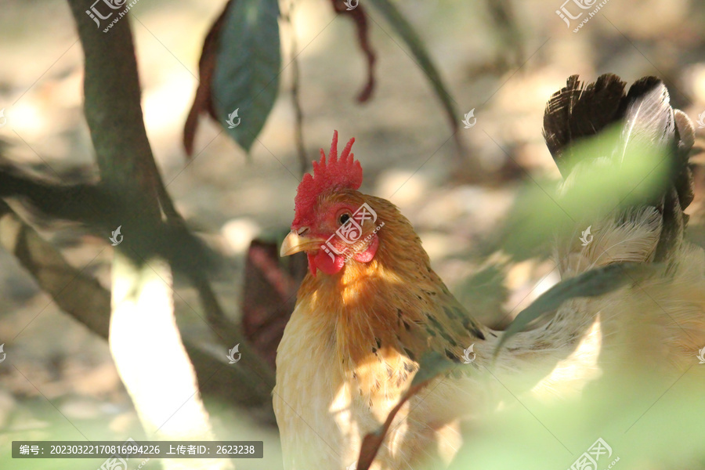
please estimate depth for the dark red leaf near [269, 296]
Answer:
The camera is 36.8 cm from the dark red leaf near [269, 296].
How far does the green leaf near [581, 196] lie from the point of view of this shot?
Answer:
Depth: 32.1 cm.
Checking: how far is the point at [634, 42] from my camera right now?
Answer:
Depth: 35.1 cm.
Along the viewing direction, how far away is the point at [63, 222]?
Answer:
Depth: 35.2 cm.
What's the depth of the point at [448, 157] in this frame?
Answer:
Around 36.0 cm.
